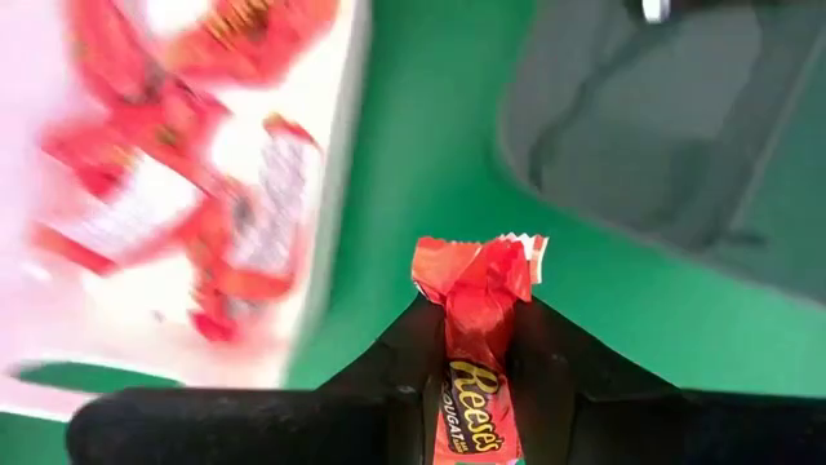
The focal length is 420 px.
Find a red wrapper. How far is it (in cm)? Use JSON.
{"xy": [241, 45], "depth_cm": 17.4}
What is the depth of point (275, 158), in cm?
17.9
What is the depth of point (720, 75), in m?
0.193
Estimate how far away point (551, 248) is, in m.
0.201
